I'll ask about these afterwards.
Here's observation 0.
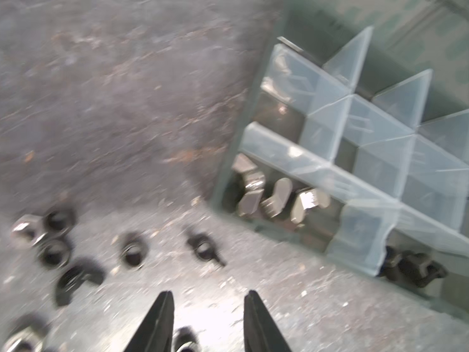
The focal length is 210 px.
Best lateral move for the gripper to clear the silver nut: right.
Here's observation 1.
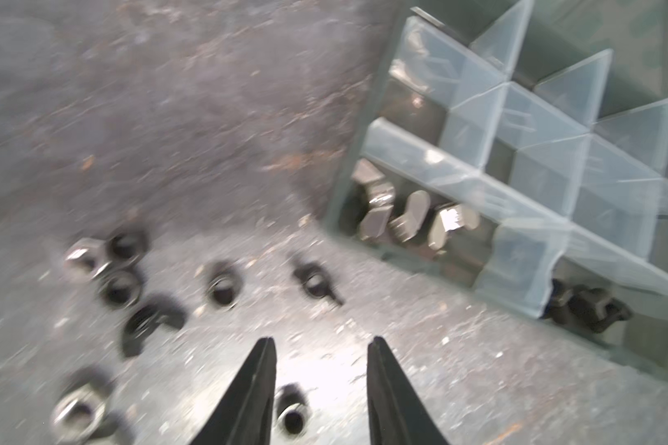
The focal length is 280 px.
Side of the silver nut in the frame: left.
